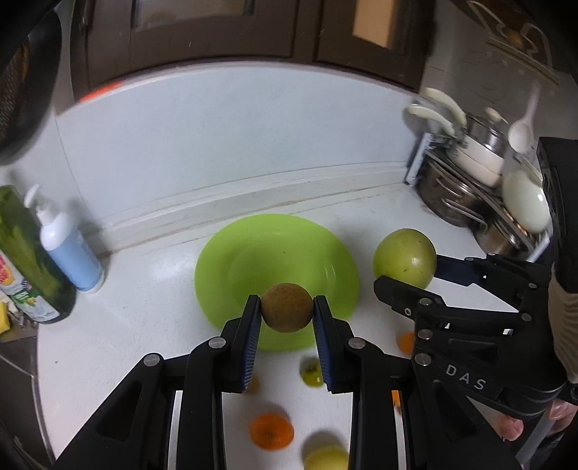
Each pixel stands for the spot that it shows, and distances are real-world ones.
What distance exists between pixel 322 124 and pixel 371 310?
1.012 ft

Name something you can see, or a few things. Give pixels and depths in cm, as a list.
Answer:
- bare green plate (253, 253): 32.4 cm
- small brown round fruit (286, 306): 10.5 cm
- green fruit (405, 257): 13.5 cm

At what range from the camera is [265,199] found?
1.280 ft

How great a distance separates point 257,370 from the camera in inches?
8.64

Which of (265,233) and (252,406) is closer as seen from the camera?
(252,406)

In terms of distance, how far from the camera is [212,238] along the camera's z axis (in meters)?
0.315

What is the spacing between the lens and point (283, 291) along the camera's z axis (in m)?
0.110

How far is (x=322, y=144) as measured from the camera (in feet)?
1.225

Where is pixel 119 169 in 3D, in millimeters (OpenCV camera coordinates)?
(-237, -108, 235)

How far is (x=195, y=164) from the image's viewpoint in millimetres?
297

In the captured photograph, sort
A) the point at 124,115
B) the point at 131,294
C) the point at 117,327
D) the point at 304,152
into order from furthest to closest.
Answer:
the point at 304,152, the point at 131,294, the point at 117,327, the point at 124,115

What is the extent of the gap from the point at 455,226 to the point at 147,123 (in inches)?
26.38

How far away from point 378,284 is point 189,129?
29.1 cm

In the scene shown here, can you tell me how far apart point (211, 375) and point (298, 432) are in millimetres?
198

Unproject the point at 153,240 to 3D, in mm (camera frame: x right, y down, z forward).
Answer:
(-225, -9, 329)

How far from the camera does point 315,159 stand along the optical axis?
393mm

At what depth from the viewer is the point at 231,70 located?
0.216 m

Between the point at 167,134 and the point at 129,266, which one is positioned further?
the point at 129,266
